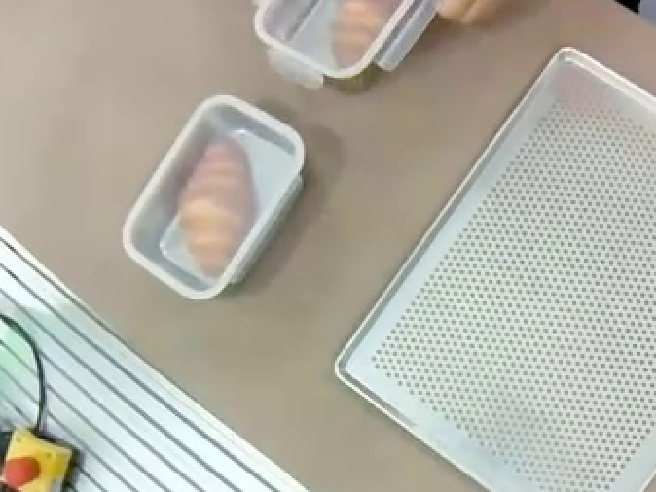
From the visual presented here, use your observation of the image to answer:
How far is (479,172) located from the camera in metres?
0.682

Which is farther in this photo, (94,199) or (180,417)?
(180,417)

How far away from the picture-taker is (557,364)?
0.626m

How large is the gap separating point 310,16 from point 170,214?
0.872 feet

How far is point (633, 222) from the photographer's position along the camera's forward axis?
635mm

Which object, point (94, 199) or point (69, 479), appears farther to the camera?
point (69, 479)

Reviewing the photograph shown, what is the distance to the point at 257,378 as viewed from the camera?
2.288ft

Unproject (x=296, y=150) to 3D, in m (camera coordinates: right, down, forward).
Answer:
(-0.030, -0.092, 0.671)

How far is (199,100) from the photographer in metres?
0.779

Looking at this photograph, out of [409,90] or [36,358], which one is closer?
[409,90]

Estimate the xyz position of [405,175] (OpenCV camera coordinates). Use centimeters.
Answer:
(7.7, -7.1, 70.2)

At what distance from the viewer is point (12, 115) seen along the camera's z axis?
84.8 centimetres

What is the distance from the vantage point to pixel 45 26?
2.841 ft

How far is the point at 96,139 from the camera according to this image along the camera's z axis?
2.639ft

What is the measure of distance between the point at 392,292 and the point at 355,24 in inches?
11.53

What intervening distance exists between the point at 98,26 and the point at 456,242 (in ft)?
1.726

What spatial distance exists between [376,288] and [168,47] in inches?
15.14

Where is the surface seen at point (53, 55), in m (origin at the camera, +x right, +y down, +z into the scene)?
(-0.353, -0.255, 0.850)

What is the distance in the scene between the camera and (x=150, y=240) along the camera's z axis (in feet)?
2.384

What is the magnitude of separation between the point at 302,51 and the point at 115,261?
30.8 cm

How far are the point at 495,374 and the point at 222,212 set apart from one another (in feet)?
1.017

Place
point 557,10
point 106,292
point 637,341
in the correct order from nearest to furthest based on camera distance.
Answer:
1. point 637,341
2. point 557,10
3. point 106,292

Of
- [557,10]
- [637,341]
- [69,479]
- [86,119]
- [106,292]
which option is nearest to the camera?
[637,341]
